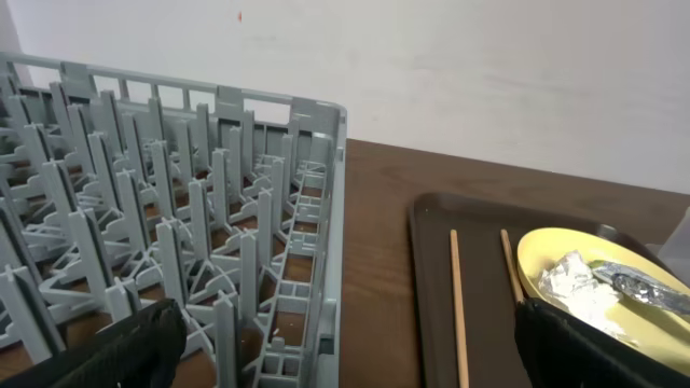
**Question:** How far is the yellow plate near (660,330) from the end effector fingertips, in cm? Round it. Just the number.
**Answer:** 39

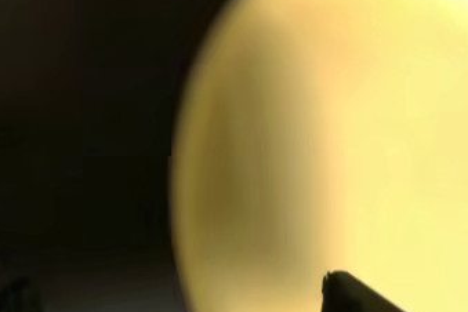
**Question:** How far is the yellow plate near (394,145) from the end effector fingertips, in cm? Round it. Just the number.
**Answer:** 10

